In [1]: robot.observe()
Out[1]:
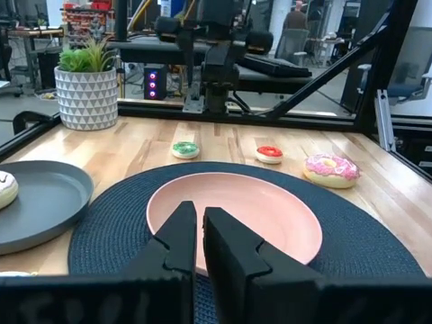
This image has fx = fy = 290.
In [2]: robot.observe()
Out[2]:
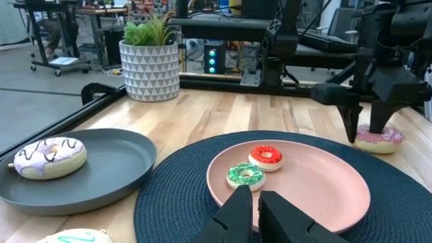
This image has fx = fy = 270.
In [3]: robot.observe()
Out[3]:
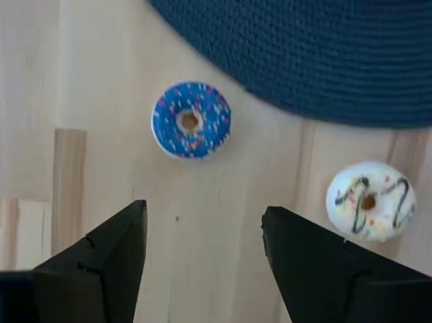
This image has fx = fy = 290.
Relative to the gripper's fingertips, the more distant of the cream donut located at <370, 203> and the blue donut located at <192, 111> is the cream donut.
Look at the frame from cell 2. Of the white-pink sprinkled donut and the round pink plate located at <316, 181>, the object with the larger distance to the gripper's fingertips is the white-pink sprinkled donut.
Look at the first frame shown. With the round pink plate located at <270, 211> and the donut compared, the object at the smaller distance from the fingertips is the round pink plate.
